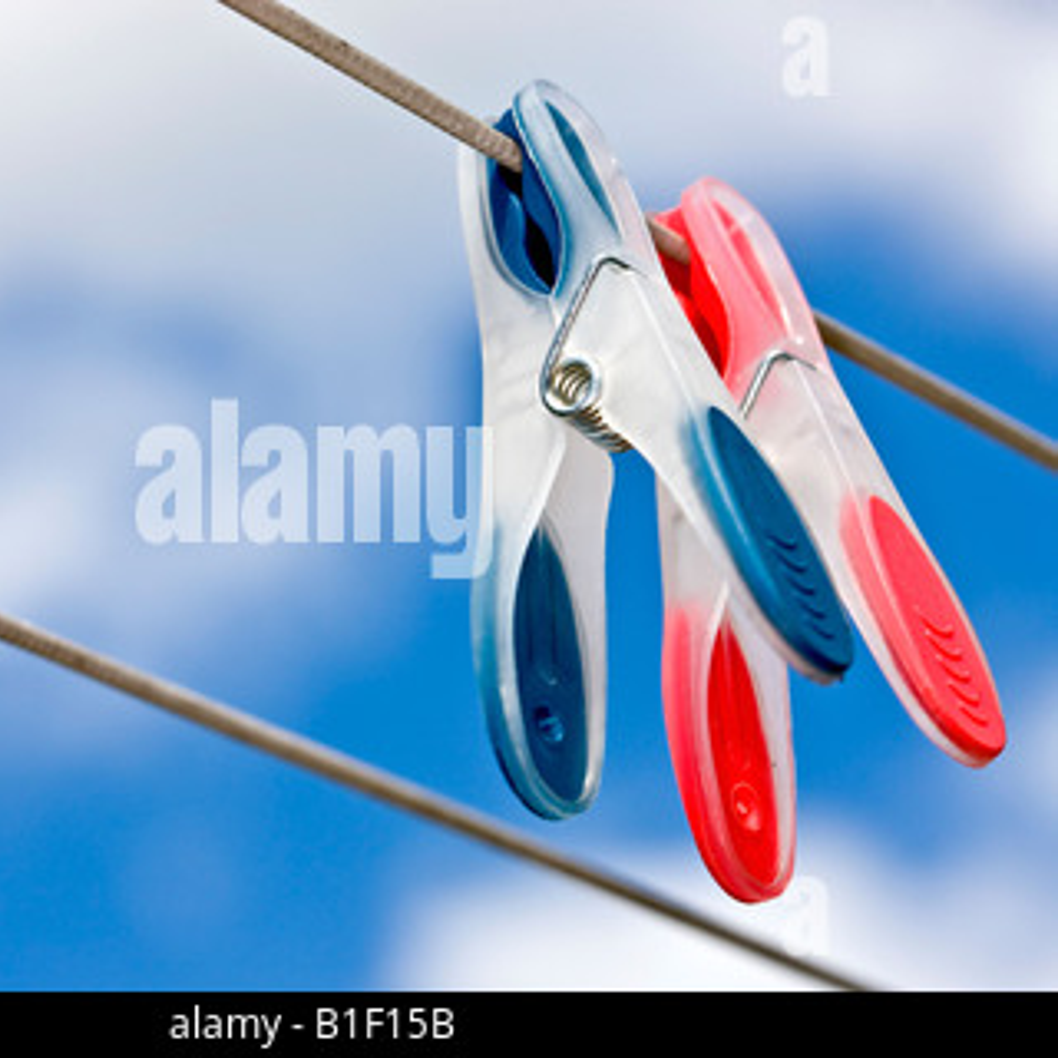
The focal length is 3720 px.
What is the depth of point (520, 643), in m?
0.38
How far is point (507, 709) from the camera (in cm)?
37.4
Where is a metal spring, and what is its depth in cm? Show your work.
Pixel: (580, 401)
Edges: (553, 365), (616, 451)
Apparent size = √((616 - 553)² + (451 - 365)²) = 107 px
Real size ≈ 1.1 cm
Distance from the camera = focal length · real size / apparent size = 3720 · 1.1 / 107 = 38.2 cm
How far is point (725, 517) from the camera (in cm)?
35.4
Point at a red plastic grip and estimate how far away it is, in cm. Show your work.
Pixel: (924, 629)
Edges: (854, 497), (993, 758)
Apparent size = √((993 - 854)² + (758 - 497)²) = 296 px
Real size ≈ 2.9 cm
Distance from the camera = focal length · real size / apparent size = 3720 · 2.9 / 296 = 36.4 cm
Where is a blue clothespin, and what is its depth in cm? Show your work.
Pixel: (567, 434)
Edges: (547, 84), (593, 798)
Apparent size = √((593 - 547)² + (798 - 84)²) = 715 px
Real size ≈ 7.3 cm
Distance from the camera = focal length · real size / apparent size = 3720 · 7.3 / 715 = 38.0 cm
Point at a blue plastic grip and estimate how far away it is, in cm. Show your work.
Pixel: (550, 686)
Edges: (540, 530), (560, 814)
Apparent size = √((560 - 540)² + (814 - 530)²) = 285 px
Real size ≈ 2.9 cm
Distance from the camera = focal length · real size / apparent size = 3720 · 2.9 / 285 = 37.9 cm
